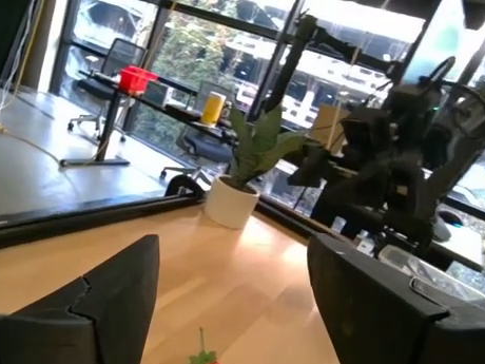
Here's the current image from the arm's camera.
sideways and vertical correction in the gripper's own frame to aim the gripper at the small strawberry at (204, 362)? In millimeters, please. left by 3, down by 204
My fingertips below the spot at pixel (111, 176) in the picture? yes
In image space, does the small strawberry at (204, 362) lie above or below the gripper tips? below
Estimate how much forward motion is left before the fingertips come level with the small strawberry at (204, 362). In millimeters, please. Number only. 150
